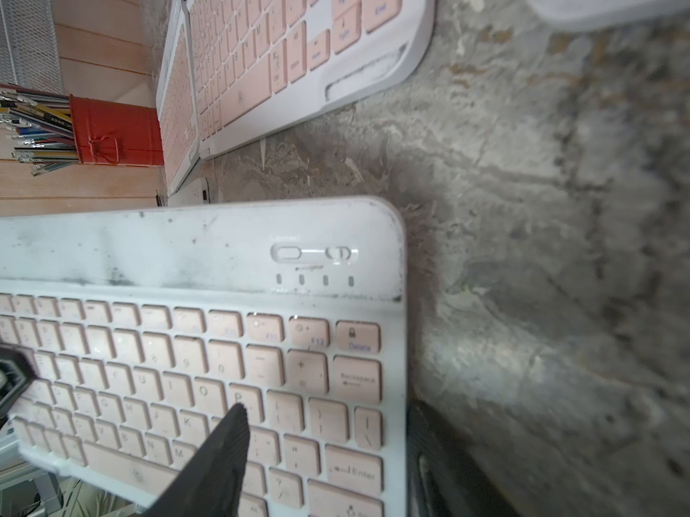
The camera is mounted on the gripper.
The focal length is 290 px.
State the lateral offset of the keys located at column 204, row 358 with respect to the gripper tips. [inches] 2.2 left
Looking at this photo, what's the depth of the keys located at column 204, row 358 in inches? 4.8
